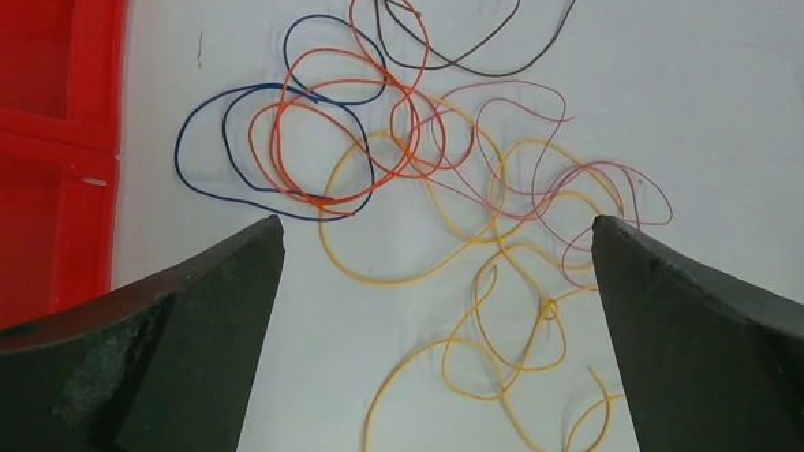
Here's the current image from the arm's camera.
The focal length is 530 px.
**Question:** Can you tell me the distance from the gripper's fingers to the red tray at (x=59, y=187) (cm)? Reply in plain English.
**Answer:** The red tray at (x=59, y=187) is located 21.4cm from the end effector's fingertips.

